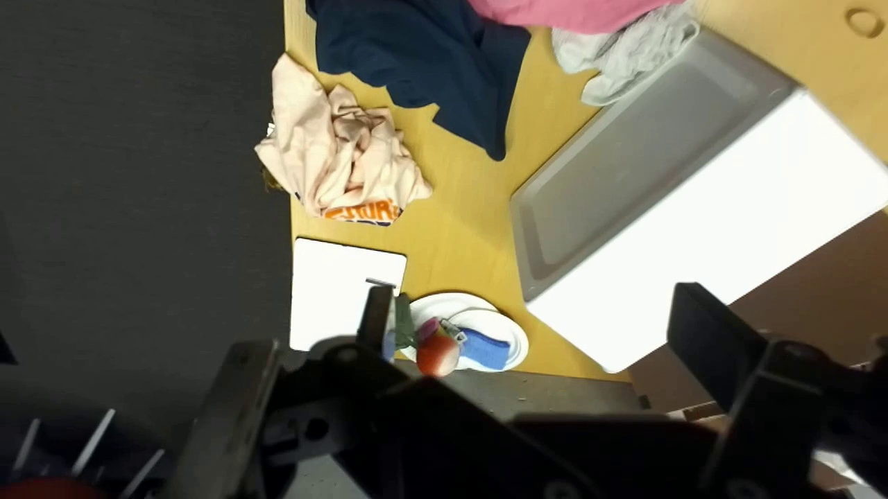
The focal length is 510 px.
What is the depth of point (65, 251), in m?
1.944
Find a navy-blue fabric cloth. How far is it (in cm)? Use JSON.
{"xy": [417, 46], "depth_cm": 59.8}
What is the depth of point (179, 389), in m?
2.484
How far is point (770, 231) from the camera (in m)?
0.514
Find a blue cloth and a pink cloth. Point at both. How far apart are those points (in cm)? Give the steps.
Blue cloth: pixel (485, 348), depth ≈ 103.7 cm
Pink cloth: pixel (593, 21), depth ≈ 60.7 cm
Offset in the image plane ≈ 48.2 cm
Depth offset = 103.7 − 60.7 = 43.0 cm
Distance = √(offset in the image plane² + depth offset²) = √(48.2² + 43.0²) = 64.6 cm
